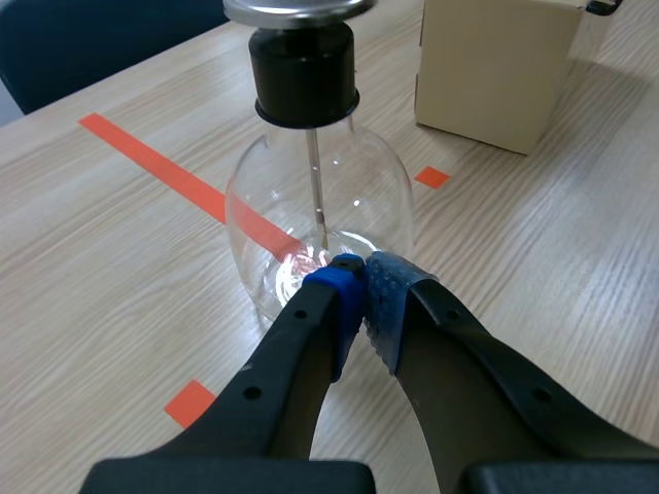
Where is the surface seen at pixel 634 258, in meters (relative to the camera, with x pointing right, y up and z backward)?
(0.176, -0.002, -0.232)

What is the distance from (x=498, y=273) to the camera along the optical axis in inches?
9.24

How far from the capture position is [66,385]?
212 mm

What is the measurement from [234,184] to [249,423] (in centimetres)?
13.3

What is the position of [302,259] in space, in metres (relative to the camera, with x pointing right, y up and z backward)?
(-0.013, -0.002, -0.170)

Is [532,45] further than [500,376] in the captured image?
Yes

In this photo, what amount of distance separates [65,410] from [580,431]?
231 millimetres

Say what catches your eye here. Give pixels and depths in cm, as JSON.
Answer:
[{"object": "cardboard box", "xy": [494, 61], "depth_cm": 27.0}, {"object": "flask", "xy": [319, 212], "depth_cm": 16.5}]

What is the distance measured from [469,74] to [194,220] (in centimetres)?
22.1

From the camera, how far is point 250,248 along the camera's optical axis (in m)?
0.179

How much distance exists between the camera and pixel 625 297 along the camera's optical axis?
0.711 ft

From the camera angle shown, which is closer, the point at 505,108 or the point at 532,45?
the point at 532,45

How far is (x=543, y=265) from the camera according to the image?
0.773 ft

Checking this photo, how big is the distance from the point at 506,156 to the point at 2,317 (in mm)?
355

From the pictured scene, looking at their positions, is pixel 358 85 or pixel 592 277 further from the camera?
pixel 358 85

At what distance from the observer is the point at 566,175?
283 mm

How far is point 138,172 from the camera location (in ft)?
1.081

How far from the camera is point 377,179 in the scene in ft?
0.564
